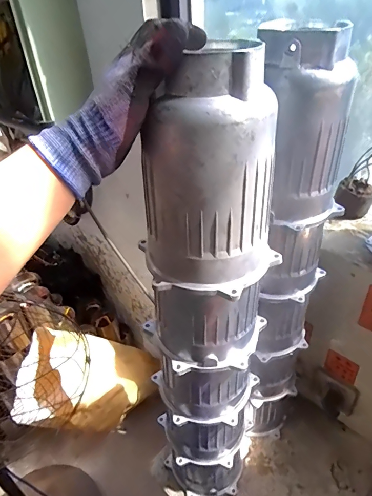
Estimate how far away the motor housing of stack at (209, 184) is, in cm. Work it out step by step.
Opposite edges: (216, 40), (205, 291)
Physical span ≈ 25.0 cm
Apparent span = √((216 - 205)² + (291 - 40)²) = 251 px
Focal length ≈ 370 px
Depth = focal length · physical span / apparent span = 370 · 25.0 / 251 = 36.9 cm
